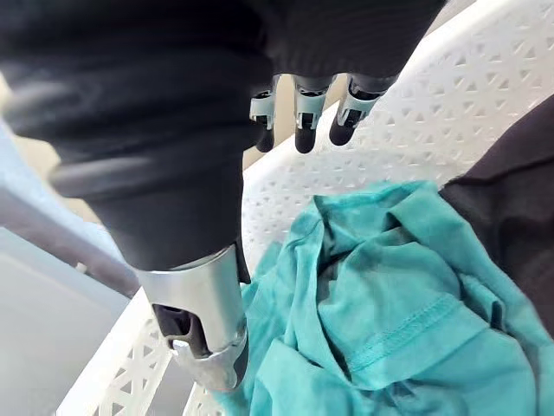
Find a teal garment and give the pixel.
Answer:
(382,285)

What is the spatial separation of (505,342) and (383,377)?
2.26 inches

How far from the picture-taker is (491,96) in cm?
16.0

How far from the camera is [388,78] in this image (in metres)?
0.081

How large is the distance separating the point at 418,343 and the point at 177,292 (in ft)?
0.374

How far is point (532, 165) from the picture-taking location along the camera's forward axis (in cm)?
14.3

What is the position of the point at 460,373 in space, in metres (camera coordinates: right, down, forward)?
(0.085, 0.069, 0.115)

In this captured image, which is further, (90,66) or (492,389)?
(492,389)

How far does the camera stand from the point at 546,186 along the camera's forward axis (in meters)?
0.135

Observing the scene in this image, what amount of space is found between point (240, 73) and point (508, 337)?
0.159 metres

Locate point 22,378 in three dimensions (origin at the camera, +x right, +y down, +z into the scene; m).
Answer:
(-0.248, 0.161, 0.257)

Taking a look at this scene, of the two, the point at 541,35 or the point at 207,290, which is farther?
the point at 541,35

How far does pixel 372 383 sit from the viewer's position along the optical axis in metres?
0.122

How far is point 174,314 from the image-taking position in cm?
6.5

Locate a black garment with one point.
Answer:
(511,198)

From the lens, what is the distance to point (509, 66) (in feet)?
0.494

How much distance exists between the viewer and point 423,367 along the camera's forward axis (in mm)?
114

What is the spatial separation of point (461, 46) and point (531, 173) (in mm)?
80

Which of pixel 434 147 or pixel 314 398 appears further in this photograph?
pixel 434 147
